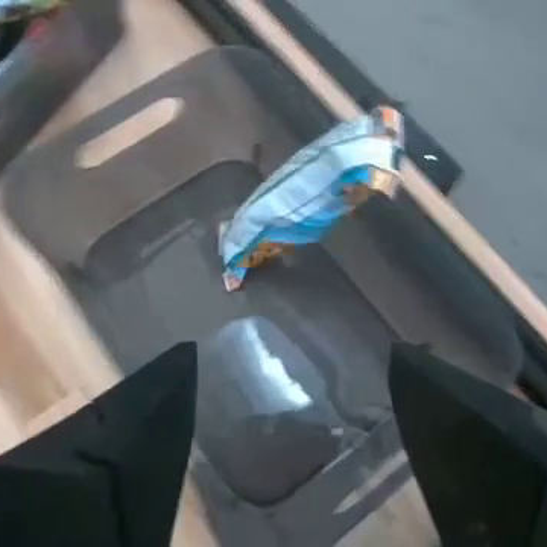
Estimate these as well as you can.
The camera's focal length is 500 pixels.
Does the direction the gripper faces take it within 4 cm of the bar at (x=315, y=192)?
yes

Does the direction the gripper faces take it within 5 cm of the grey bin at (x=445, y=328)?
no

gripper pushed 20 cm where it points... still short of the grey bin at (x=445, y=328)?
no

Given the gripper's current pointing direction, how far ahead of the fingertips is the bar at (x=315, y=192)?
11.5 cm

